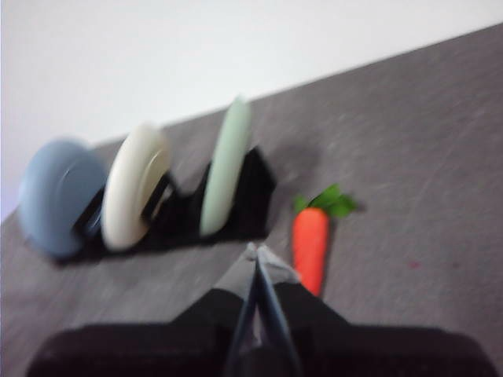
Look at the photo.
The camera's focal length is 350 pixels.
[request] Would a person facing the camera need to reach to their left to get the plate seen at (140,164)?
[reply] No
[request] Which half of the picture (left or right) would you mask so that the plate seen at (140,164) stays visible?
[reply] Right
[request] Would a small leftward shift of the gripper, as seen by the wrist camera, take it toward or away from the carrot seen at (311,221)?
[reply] Away from
